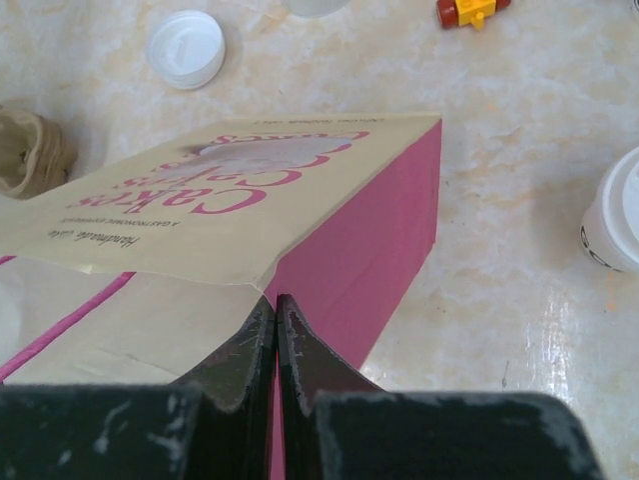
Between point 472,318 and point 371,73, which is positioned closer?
point 472,318

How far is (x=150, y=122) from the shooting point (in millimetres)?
527

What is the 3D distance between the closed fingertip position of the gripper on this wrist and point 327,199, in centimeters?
6.0

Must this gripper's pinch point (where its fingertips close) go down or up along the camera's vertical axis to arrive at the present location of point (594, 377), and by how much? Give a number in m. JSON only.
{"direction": "down", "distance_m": 0.089}

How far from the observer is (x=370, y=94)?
0.450 m

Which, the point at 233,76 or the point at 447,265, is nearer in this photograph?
the point at 447,265

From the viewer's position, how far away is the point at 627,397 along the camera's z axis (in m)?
0.353

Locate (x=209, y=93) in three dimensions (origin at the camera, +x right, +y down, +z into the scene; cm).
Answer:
(-13.2, -17.5, 50.8)

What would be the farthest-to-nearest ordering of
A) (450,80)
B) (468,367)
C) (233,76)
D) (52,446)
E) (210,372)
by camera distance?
(233,76) > (450,80) > (468,367) > (210,372) > (52,446)

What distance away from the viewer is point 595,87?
0.392 m

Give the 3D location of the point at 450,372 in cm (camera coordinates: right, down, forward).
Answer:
(11.6, 11.8, 39.2)

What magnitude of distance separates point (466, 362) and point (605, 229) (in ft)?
0.550

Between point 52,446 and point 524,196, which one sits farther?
point 524,196

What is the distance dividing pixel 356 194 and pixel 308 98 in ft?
0.989

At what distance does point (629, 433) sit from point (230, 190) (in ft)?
1.184

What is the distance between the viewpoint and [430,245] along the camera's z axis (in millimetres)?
385

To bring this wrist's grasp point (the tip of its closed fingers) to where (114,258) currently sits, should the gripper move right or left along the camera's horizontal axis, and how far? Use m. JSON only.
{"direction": "left", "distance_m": 0.064}

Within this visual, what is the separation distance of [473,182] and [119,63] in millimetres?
471

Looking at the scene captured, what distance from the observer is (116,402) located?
3.2cm

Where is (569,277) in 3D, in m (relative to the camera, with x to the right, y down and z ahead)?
(0.210, 0.032, 0.376)

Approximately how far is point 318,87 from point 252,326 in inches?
15.91

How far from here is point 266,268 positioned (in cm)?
13.9

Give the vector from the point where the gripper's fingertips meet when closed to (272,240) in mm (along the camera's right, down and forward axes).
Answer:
(-3, -21, 9)

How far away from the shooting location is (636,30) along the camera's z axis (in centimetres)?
39.0

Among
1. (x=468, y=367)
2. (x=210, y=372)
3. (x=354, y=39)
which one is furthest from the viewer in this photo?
(x=354, y=39)

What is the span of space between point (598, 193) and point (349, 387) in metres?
0.278

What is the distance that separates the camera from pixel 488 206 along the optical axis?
1.319 feet
